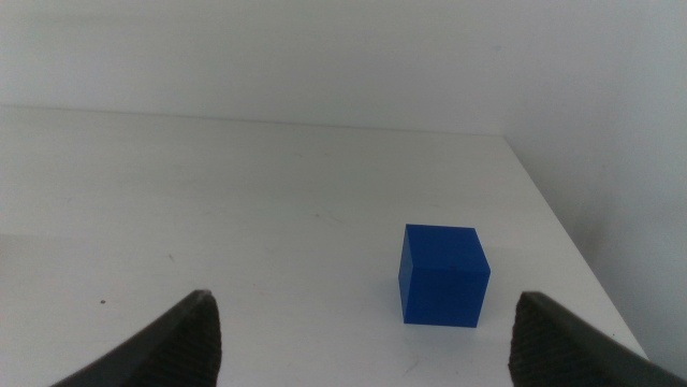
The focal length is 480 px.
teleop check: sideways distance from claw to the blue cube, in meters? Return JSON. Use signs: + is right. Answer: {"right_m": 0.056}
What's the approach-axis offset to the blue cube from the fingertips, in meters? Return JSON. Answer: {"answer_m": 0.178}
